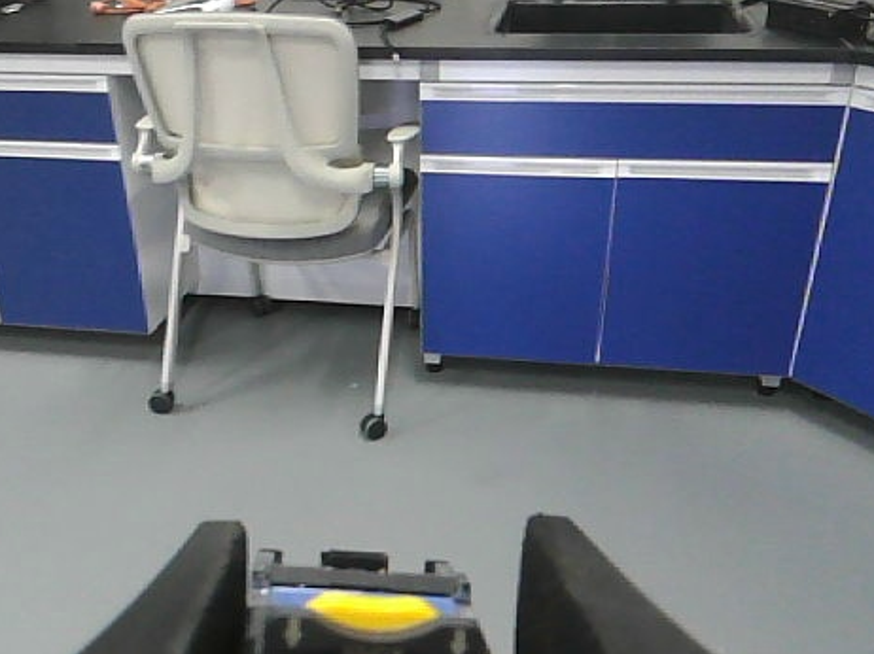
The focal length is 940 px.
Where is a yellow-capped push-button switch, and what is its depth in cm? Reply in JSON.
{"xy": [377, 613], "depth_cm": 9.9}
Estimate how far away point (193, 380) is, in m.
2.207
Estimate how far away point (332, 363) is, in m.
2.262
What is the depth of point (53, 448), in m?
1.955
